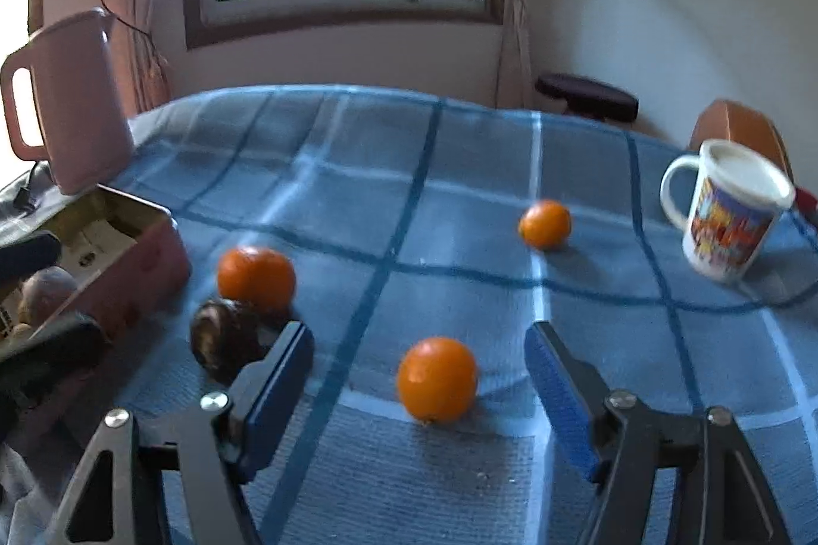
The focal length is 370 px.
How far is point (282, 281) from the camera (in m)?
0.18
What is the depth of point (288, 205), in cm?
28.4
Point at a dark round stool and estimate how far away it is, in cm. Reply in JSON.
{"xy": [587, 99], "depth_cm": 170.7}
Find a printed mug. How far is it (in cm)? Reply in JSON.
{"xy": [725, 212], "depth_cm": 20.3}
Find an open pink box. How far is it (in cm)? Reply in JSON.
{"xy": [148, 265], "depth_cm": 18.2}
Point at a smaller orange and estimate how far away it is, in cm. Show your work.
Position in the image: (545, 224)
Endpoints: (531, 248), (561, 203)
Apparent size = sqrt((561 - 531)**2 + (248 - 203)**2) = 54 px
Real size ~ 4.0 cm
Depth = focal length * real size / apparent size = 370 * 4.0 / 54 = 27.4 cm
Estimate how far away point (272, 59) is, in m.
1.15
